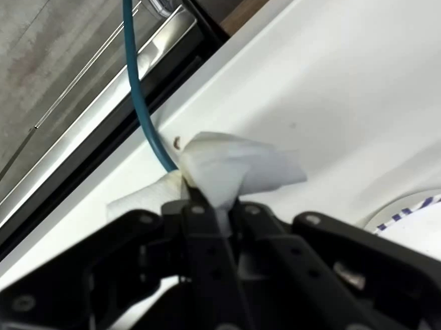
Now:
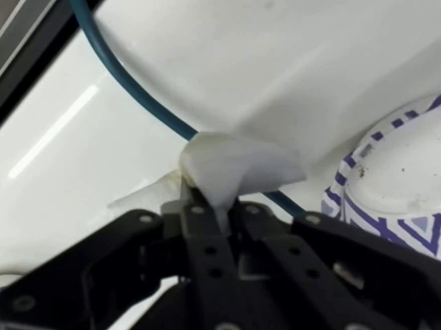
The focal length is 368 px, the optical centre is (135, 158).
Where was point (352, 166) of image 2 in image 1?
hidden
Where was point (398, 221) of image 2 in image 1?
hidden
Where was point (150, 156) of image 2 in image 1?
hidden
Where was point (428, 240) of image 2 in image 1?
hidden
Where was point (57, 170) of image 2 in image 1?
hidden
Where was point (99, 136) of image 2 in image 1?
hidden
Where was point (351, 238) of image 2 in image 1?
on the gripper
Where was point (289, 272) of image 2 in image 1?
on the gripper
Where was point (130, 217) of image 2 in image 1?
on the gripper
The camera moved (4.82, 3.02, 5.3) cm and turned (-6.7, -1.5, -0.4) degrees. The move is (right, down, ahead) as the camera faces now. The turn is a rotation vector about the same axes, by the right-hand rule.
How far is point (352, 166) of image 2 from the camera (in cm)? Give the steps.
In image 1: hidden, so can't triangulate
Depth: about 24.1 cm
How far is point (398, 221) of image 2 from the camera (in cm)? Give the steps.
In image 1: hidden, so can't triangulate
Depth: about 24.0 cm
